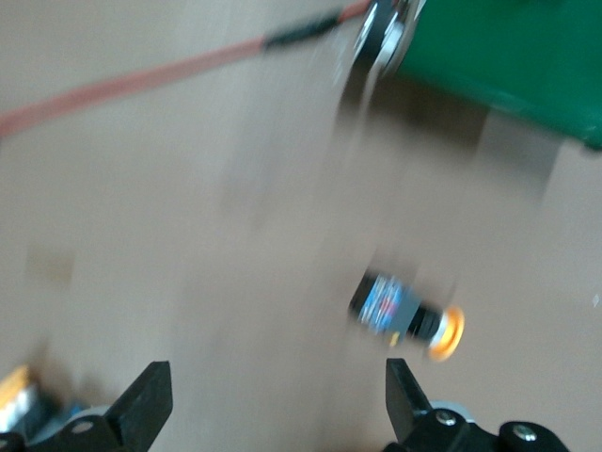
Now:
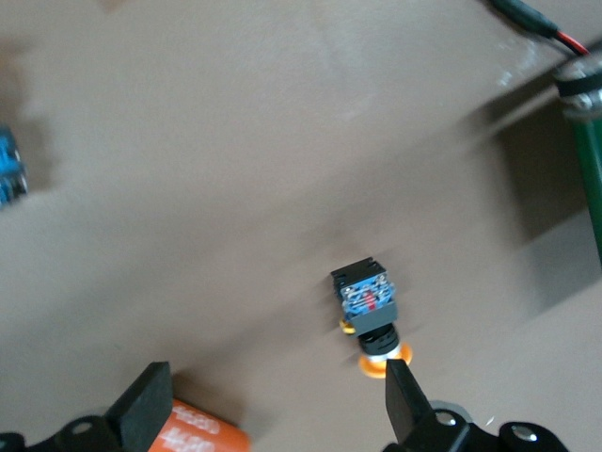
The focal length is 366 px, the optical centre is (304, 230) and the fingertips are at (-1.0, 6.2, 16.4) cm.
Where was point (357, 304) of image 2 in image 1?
[380, 315]
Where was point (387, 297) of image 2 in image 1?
[397, 290]
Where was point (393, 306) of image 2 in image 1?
[409, 293]
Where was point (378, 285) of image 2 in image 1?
[384, 287]
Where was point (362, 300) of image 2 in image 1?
[381, 310]
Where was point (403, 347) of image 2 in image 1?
[450, 312]
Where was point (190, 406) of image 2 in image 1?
out of view
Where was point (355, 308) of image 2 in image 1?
[381, 320]
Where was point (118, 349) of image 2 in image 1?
out of view
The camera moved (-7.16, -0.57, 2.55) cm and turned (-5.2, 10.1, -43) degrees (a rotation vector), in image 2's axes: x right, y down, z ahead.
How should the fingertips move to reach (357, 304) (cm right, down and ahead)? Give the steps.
Same point in image 1: (380, 315)
Lens distortion: small
With the camera's turn undone = (380, 315) rotated by (5.2, -10.1, 43) degrees = (255, 288)
Shift in x = 255 − 357 = -102 px
Pixels from centre = 255 − 304 = -49 px
Depth = (focal length × move right − pixels from centre × move ahead) / shift = (366 × (-7.16) − (-49) × 2.55) / (-102) = (-2620.56 − (-124.95)) / (-102) = -2495.61 / (-102) = 24.5 cm
Right of the camera = (x − centre x) × depth / focal length = (357 − 304) × 24.5 / 366 = 3.5 cm
Down from the camera = (y − centre y) × depth / focal length = (304 − 230) × 24.5 / 366 = 5.0 cm
Offset = (right, down, depth) − fingertips = (3.5, 5.0, 24.5) − (-1.0, 6.2, 16.4) = (4.5, -1.2, 8.1) cm
Would closing now pinch that exact spot? no
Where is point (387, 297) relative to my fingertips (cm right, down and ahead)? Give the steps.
Same point in image 1: (397, 290)
Lens distortion: small
With the camera's turn undone = (397, 290) rotated by (5.2, -10.1, 43) degrees = (284, 281)
Shift in x = 284 − 387 = -103 px
Pixels from centre = 284 − 304 = -20 px
Depth = (focal length × move right − pixels from centre × move ahead) / shift = (366 × (-7.16) − (-20) × 2.55) / (-103) = (-2620.56 − (-51)) / (-103) = -2569.56 / (-103) = 24.9 cm
Right of the camera = (x − centre x) × depth / focal length = (387 − 304) × 24.9 / 366 = 5.6 cm
Down from the camera = (y − centre y) × depth / focal length = (297 − 230) × 24.9 / 366 = 4.6 cm
Offset = (right, down, depth) − fingertips = (5.6, 4.6, 24.9) − (-1.0, 6.2, 16.4) = (6.6, -1.6, 8.5) cm
Would closing now pinch that exact spot? no
